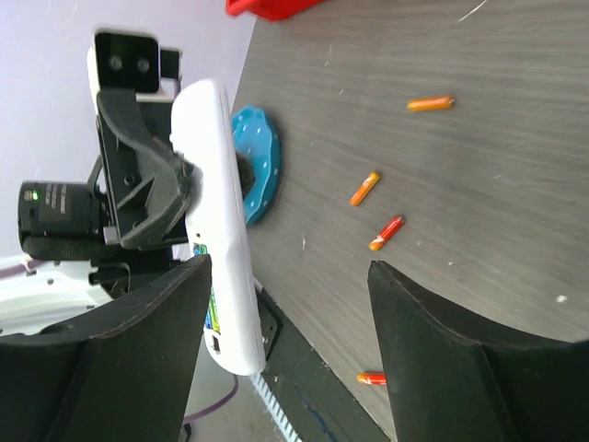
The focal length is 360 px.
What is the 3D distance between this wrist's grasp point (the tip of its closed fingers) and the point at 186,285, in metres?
0.048

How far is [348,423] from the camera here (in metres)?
0.369

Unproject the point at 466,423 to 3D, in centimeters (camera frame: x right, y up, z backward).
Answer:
(3.3, -3.9, -6.9)

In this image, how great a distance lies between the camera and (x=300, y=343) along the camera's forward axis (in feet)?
1.449

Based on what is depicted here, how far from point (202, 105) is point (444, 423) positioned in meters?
0.143

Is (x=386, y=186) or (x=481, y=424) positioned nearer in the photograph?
(x=481, y=424)

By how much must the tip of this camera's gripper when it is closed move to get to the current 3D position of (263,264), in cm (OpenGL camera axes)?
(-4.4, -4.6, -37.7)

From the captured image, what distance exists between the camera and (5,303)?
0.322 m

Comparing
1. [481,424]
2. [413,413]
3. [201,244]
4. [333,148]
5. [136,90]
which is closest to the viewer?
[481,424]

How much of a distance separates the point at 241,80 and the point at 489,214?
50.0 centimetres

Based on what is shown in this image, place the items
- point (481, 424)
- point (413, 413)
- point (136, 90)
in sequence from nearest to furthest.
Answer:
point (481, 424), point (413, 413), point (136, 90)

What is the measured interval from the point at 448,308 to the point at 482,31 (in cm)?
29.0

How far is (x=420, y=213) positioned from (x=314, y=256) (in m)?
0.152

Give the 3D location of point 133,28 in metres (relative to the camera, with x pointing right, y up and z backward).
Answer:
(-0.260, 0.309, -0.573)

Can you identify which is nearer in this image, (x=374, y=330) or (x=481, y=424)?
(x=481, y=424)

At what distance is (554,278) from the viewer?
9.34 inches

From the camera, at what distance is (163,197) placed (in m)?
0.176

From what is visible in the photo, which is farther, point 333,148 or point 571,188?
point 333,148

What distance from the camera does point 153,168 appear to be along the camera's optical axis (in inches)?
7.31

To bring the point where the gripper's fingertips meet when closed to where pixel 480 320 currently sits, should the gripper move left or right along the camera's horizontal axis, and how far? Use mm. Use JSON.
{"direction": "right", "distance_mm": 45}

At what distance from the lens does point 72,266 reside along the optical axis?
326mm

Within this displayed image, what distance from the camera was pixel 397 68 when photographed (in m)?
0.358

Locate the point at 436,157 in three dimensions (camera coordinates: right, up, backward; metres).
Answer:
(0.123, 0.055, -0.315)

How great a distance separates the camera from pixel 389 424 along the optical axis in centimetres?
33.1

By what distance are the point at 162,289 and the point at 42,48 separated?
0.607m

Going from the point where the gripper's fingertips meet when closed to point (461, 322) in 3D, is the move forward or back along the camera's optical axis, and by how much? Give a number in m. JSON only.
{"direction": "back", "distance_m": 0.070}

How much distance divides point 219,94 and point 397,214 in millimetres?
234
